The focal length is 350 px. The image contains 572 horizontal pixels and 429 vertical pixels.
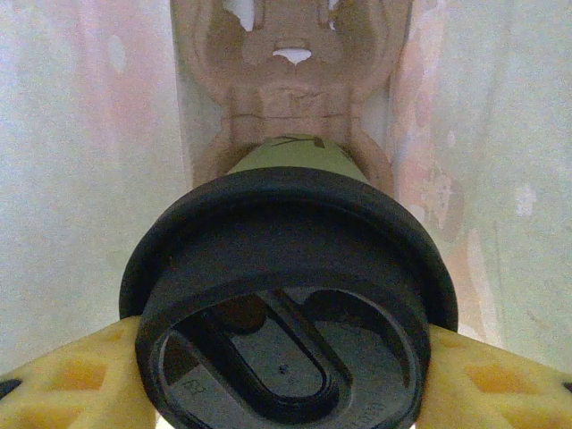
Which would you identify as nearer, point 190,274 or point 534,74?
point 190,274

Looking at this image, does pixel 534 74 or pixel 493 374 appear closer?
pixel 493 374

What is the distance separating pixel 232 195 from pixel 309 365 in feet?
0.144

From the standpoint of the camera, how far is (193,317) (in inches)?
2.98

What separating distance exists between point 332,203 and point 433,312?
0.042 meters

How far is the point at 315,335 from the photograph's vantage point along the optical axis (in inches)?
3.06

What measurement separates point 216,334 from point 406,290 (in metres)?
0.044

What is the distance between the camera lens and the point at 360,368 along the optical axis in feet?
0.263

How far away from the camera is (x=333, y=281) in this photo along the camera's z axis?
0.067 metres

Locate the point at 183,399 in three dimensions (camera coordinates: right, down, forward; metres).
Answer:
(-0.025, 0.045, 0.083)

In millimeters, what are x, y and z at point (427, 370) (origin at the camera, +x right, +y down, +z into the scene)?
(33, 38, 84)

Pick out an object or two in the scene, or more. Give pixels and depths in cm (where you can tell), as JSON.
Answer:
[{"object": "brown pulp carrier", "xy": [290, 80]}, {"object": "takeout coffee", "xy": [286, 304], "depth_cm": 7.5}]

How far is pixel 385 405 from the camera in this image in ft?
0.275

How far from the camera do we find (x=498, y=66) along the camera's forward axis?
0.583 ft

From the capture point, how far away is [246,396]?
8.5cm

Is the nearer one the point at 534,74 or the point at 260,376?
the point at 260,376

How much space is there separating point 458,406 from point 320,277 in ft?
0.125

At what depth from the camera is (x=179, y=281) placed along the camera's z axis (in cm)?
7.3
